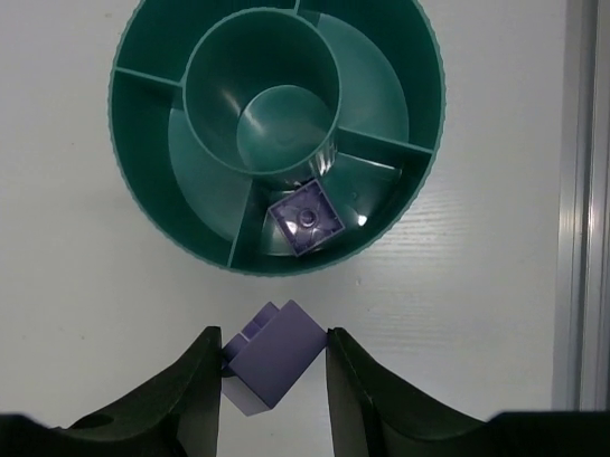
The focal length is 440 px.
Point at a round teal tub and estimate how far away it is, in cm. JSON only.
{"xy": [242, 101], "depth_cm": 24.2}
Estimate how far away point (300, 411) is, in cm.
30.5
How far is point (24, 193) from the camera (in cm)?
30.7
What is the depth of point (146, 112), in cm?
23.2
